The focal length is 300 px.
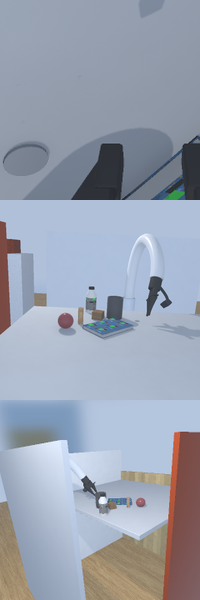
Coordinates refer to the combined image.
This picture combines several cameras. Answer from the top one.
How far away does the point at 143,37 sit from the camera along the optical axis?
0.118 metres

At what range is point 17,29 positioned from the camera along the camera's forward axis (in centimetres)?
9.6

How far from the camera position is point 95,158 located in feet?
0.532

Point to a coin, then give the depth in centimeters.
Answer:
(25, 160), 13.8 centimeters

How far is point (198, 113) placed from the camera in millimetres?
171

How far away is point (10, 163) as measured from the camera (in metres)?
0.135

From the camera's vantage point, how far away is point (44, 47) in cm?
10.5
